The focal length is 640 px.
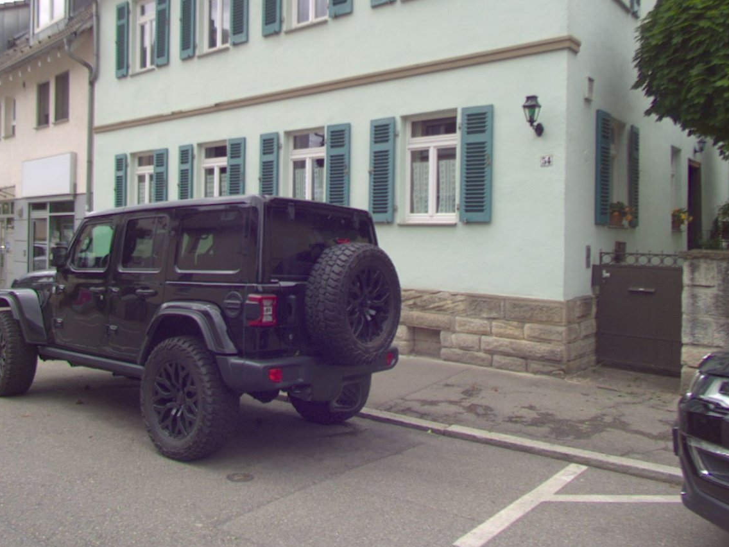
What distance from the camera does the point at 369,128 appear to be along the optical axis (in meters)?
8.92

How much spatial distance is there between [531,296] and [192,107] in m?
6.90

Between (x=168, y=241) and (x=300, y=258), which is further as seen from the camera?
(x=168, y=241)

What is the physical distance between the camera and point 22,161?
16041mm

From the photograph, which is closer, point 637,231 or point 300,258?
point 300,258

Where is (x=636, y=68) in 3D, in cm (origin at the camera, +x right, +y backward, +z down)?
(389, -955, -289)

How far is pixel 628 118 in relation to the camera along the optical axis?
928 cm

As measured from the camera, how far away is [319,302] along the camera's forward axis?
4405 mm

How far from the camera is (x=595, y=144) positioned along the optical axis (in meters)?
8.13

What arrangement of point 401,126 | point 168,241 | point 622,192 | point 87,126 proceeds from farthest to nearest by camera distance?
point 87,126
point 622,192
point 401,126
point 168,241

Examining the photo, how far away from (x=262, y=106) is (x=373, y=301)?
6373mm

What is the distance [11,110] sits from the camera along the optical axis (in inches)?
670

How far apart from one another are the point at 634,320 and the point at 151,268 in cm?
576

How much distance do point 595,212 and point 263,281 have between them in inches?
208

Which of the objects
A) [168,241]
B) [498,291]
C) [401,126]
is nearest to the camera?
[168,241]

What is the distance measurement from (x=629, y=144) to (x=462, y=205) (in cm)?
293

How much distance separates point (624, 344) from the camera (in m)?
8.11

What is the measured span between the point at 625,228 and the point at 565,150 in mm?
2251

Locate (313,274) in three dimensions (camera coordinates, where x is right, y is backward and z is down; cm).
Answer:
(-37, -450, 1)

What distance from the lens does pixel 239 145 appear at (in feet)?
34.3

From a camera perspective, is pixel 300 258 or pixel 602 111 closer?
pixel 300 258

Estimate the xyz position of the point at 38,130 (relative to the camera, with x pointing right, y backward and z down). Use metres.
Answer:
(-8.43, -15.53, -3.59)

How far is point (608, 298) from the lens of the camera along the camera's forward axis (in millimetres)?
8114
